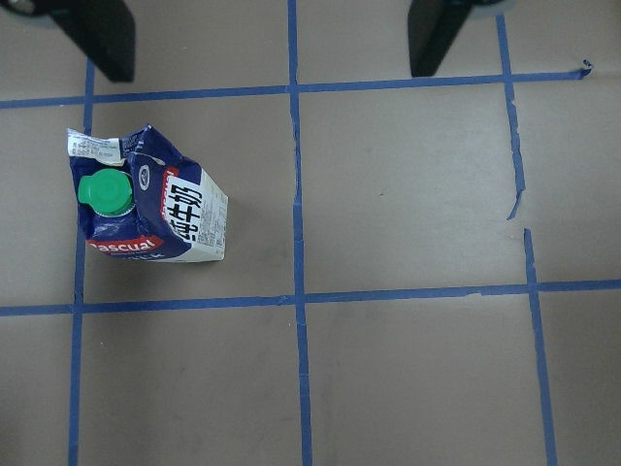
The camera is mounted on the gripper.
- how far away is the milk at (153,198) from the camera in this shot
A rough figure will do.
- 33 cm.
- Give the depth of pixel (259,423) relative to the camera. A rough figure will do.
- 46 cm.
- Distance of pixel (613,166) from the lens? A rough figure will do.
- 50 cm.
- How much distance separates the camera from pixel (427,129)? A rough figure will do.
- 51 cm.
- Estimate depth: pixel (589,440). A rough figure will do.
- 45 cm.
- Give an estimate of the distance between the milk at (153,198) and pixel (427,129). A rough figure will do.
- 32 cm.
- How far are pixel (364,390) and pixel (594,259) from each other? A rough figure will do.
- 28 cm.
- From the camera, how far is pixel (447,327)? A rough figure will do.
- 47 cm.
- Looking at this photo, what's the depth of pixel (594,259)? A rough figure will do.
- 48 cm.
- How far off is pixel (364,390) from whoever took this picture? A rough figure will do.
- 46 cm.
